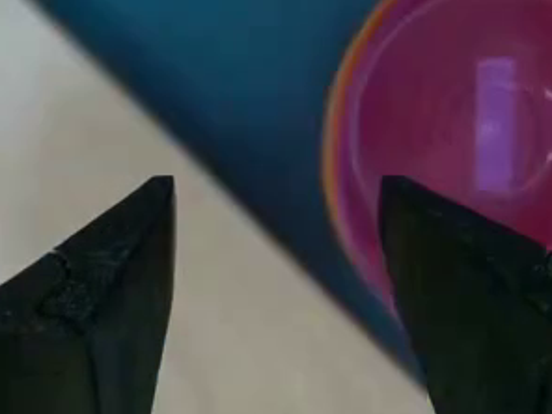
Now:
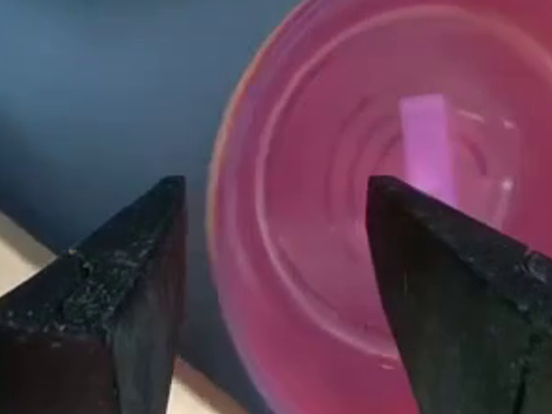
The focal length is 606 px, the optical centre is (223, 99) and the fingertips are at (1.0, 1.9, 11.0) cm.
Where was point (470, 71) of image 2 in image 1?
[536, 40]
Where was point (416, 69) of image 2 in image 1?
[491, 36]
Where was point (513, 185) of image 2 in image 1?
out of view
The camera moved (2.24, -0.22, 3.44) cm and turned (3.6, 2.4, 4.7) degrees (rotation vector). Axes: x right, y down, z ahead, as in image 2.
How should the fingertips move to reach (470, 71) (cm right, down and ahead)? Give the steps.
In image 1: (536, 40)
Lens distortion: small
Corrected for the turn = (536, 40) rotated by (-3.6, -2.4, -4.7) degrees = (499, 55)
Parallax in x = 499 − 470 = 29 px
Pixels from centre = 499 − 223 = 276 px
Depth = (focal length × move right − pixels from centre × move ahead) / parallax = (606 × 2.24 − 276 × 3.44) / 29 = (1357.44 − 949.44) / 29 = 408 / 29 = 14.1 cm
Right of the camera = (x − centre x) × depth / focal length = (470 − 223) × 14.1 / 606 = 5.7 cm
Down from the camera = (y − centre y) × depth / focal length = (71 − 99) × 14.1 / 606 = -0.7 cm
Offset = (right, down, depth) − fingertips = (5.7, -0.7, 14.1) − (1.0, 1.9, 11.0) = (4.7, -2.6, 3.1) cm
Between the fingers? no
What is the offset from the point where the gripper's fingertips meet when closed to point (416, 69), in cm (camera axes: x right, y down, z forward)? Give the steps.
In image 1: (491, 36)
Lens distortion: small
Corrected for the turn = (491, 36) rotated by (-3.6, -2.4, -4.7) degrees = (455, 55)
Parallax in x = 455 − 416 = 39 px
Pixels from centre = 455 − 223 = 232 px
Depth = (focal length × move right − pixels from centre × move ahead) / parallax = (606 × 2.24 − 232 × 3.44) / 39 = (1357.44 − 798.08) / 39 = 559.36 / 39 = 14.3 cm
Right of the camera = (x − centre x) × depth / focal length = (416 − 223) × 14.3 / 606 = 4.6 cm
Down from the camera = (y − centre y) × depth / focal length = (69 − 99) × 14.3 / 606 = -0.7 cm
Offset = (right, down, depth) − fingertips = (4.6, -0.7, 14.3) − (1.0, 1.9, 11.0) = (3.6, -2.6, 3.3) cm
Between the fingers? no
